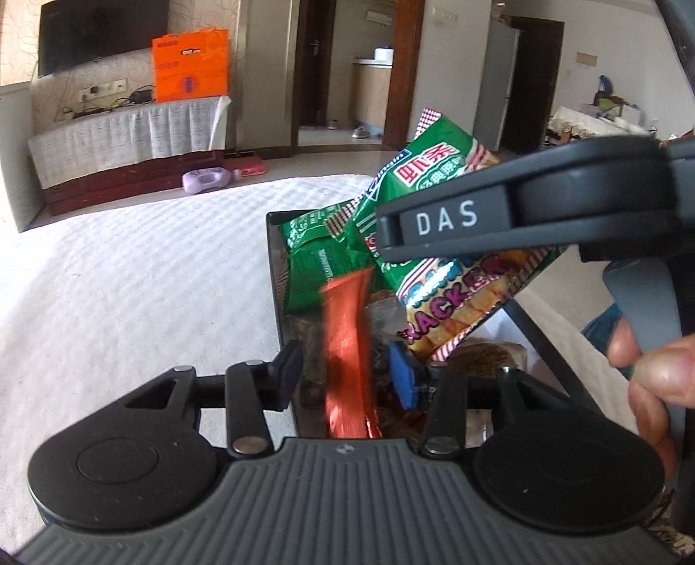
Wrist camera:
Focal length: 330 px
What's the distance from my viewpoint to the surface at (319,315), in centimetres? 20.4
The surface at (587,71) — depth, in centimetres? 248.6
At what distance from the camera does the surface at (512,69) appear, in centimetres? 256.9
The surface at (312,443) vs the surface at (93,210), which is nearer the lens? surface at (312,443)
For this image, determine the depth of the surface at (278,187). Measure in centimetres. 46.5
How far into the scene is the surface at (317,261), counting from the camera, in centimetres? 22.9
